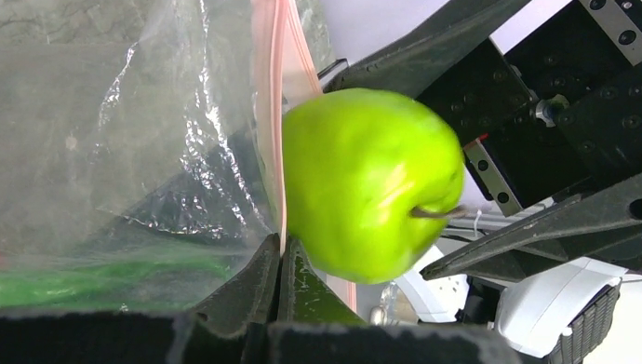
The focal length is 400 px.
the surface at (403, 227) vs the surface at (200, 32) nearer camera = the surface at (403, 227)
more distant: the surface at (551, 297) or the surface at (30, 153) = the surface at (551, 297)
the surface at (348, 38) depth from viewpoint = 63.7cm
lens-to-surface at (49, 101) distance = 29.6cm
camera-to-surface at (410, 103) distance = 15.3cm
